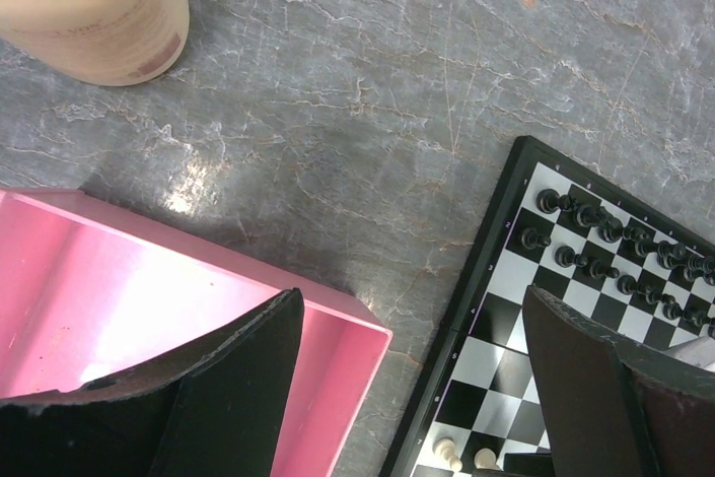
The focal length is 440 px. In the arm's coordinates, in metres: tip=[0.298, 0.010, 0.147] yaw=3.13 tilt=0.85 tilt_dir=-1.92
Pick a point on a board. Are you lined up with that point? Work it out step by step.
Board: pixel (493, 315)
Going straight down, the gripper lands at: (336, 254)
Gap right in the picture ≈ 0.105 m
Gap up in the picture ≈ -0.045 m
Picture right, in the arm's axes = (cos(yaw), sin(yaw)) = (cos(3.13), sin(3.13)) = (-1.000, 0.012)
Picture up, in the arm's axes = (-sin(yaw), cos(yaw)) = (-0.012, -1.000)
Move = gap right * picture right + gap up * picture up = 0.105 * (-1.000, 0.012) + (-0.045) * (-0.012, -1.000) = (-0.104, 0.046) m
Goal = tip + move = (0.298, 0.010) + (-0.104, 0.046) = (0.194, 0.056) m
Length of the move = sqrt((-0.104)^2 + 0.046^2) = 0.114 m
Lined up (within 0.02 m)? 0.114 >= 0.02, so no
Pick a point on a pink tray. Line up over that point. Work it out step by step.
Pink tray: pixel (133, 304)
Going straight down, the gripper lands at: (336, 254)
Gap right in the picture ≈ -0.113 m
Gap up in the picture ≈ -0.022 m
Picture right, in the arm's axes = (cos(yaw), sin(yaw)) = (cos(3.13), sin(3.13)) = (-1.000, 0.012)
Picture up, in the arm's axes = (-sin(yaw), cos(yaw)) = (-0.012, -1.000)
Move = gap right * picture right + gap up * picture up = -0.113 * (-1.000, 0.012) + (-0.022) * (-0.012, -1.000) = (0.113, 0.021) m
Goal = tip + move = (0.298, 0.010) + (0.113, 0.021) = (0.411, 0.031) m
Length of the move = sqrt(0.113^2 + 0.021^2) = 0.115 m
Lined up to begin with (within 0.02 m)? 0.115 >= 0.02, so no
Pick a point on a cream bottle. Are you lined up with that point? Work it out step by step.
Cream bottle: pixel (97, 36)
Going straight down, the gripper lands at: (336, 254)
Gap right in the picture ≈ -0.099 m
Gap up in the picture ≈ 0.092 m
Picture right, in the arm's axes = (cos(yaw), sin(yaw)) = (cos(3.13), sin(3.13)) = (-1.000, 0.012)
Picture up, in the arm's axes = (-sin(yaw), cos(yaw)) = (-0.012, -1.000)
Move = gap right * picture right + gap up * picture up = -0.099 * (-1.000, 0.012) + 0.092 * (-0.012, -1.000) = (0.098, -0.093) m
Goal = tip + move = (0.298, 0.010) + (0.098, -0.093) = (0.396, -0.083) m
Length of the move = sqrt(0.098^2 + (-0.093)^2) = 0.135 m
Lined up (within 0.02 m)? 0.135 >= 0.02, so no
